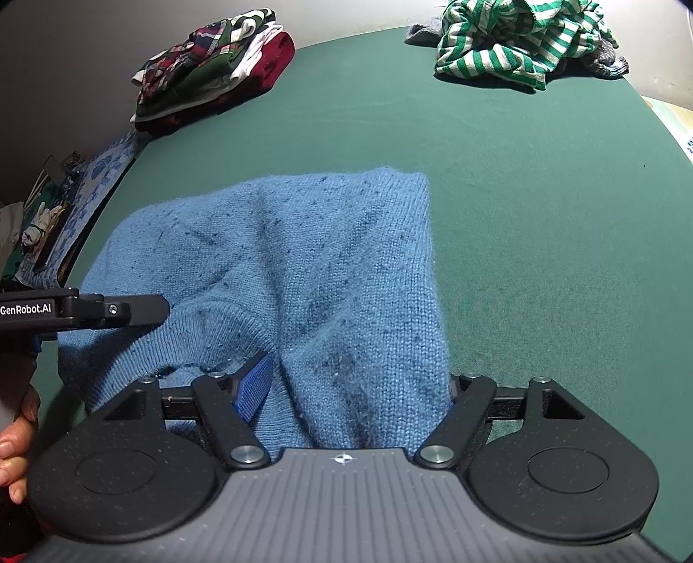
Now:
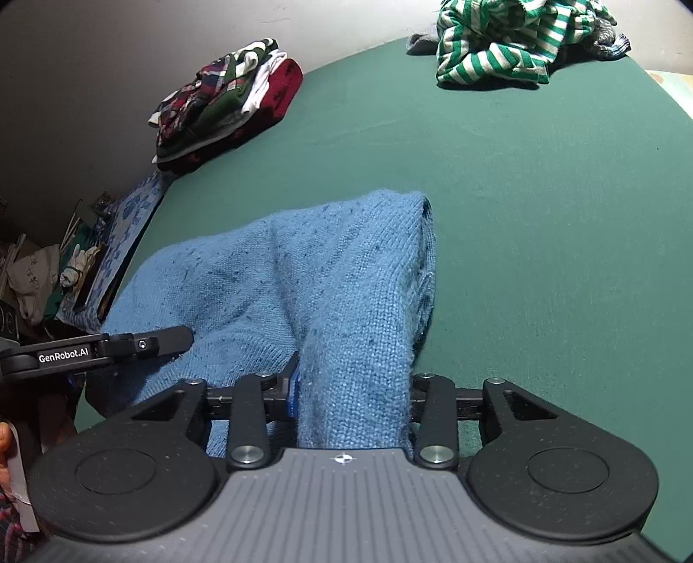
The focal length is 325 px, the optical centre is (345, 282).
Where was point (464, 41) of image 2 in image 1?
[468, 38]
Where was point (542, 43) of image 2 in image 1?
[545, 52]
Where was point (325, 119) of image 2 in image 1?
[316, 94]
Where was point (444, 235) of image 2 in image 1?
[433, 217]
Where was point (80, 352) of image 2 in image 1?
[43, 308]
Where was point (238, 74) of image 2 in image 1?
[233, 39]
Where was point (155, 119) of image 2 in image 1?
[139, 77]
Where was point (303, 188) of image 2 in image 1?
[288, 158]
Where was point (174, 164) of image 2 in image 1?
[152, 124]
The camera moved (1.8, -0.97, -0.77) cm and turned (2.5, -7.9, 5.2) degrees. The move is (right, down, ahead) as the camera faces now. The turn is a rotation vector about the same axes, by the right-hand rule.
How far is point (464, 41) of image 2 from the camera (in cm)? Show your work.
Same point in image 1: (468, 38)
Lens distortion: too large to triangulate
Depth by eye ≈ 26.4 cm
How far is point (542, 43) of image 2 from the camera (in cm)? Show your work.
Same point in image 1: (545, 52)
Lens distortion: too large to triangulate
Depth by eye ≈ 23.2 cm
